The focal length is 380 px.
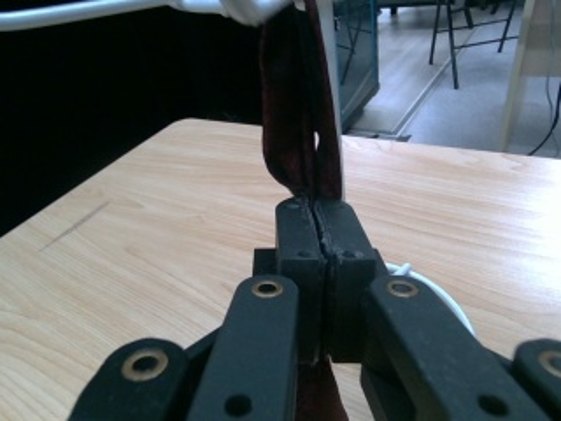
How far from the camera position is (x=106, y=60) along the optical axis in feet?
2.951

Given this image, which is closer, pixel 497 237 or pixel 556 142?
pixel 497 237

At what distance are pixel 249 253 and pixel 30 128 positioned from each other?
70.7cm

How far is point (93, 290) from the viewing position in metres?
0.320

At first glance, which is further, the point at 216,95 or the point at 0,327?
the point at 216,95

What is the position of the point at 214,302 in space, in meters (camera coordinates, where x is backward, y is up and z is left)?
(-0.285, -0.069, 0.049)

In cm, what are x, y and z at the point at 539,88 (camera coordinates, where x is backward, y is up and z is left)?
(-170.9, 55.3, -117.2)

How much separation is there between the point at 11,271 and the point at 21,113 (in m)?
0.546

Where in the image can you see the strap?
(297, 132)

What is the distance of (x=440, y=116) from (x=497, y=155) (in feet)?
5.168

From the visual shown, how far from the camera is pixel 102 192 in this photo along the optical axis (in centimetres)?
45.2

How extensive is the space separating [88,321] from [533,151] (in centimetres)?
155.9

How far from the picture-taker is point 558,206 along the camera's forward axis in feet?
0.975

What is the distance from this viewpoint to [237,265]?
31.1 cm

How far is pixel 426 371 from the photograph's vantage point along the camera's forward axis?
53 mm

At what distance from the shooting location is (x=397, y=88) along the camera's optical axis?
83.92 inches

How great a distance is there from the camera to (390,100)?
2.014 metres

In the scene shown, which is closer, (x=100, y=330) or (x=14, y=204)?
(x=100, y=330)
